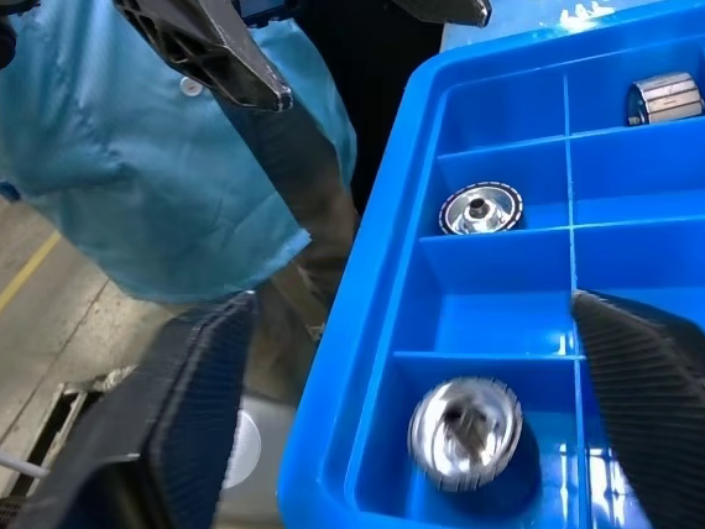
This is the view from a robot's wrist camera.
lens-to-point at 104,80 distance ... 430mm
estimated 3D distance, the metal roller at 468,430 to the point at 104,80 ... 441mm
est. distance the point at 422,336 to the point at 198,428 ... 120mm
depth reading for the metal roller at 468,430 ... 142mm
